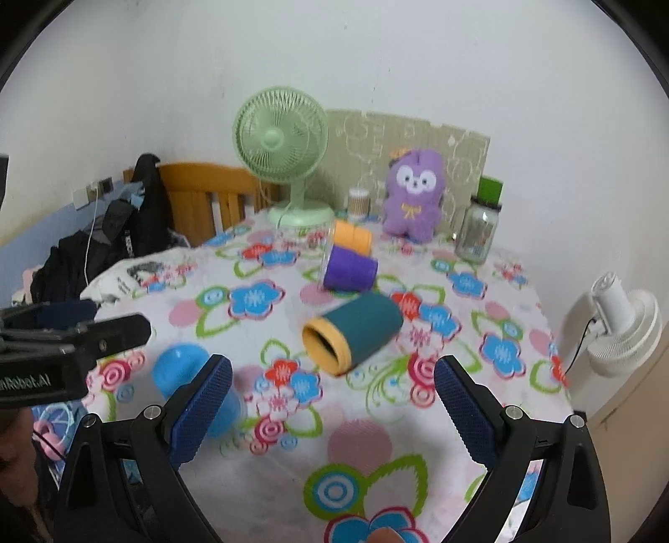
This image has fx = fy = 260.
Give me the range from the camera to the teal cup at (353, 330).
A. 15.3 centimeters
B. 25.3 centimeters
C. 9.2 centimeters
B
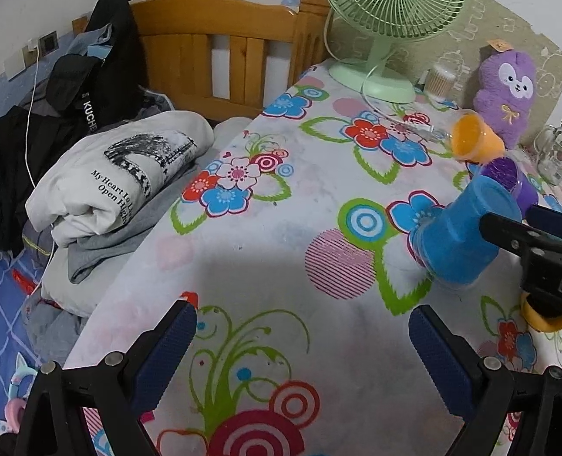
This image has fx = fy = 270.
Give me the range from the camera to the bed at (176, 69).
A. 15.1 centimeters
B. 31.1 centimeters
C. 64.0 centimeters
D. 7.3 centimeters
C
